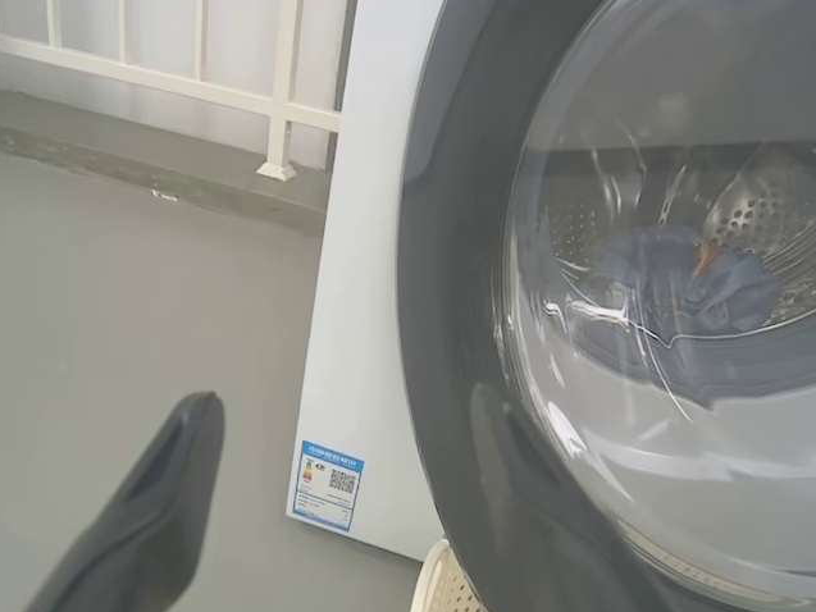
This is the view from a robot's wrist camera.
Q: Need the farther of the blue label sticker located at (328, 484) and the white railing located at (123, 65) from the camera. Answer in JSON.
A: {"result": "white railing"}
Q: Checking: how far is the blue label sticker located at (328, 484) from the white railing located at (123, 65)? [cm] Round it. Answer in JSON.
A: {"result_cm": 100}
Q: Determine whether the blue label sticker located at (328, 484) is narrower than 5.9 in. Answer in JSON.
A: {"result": true}
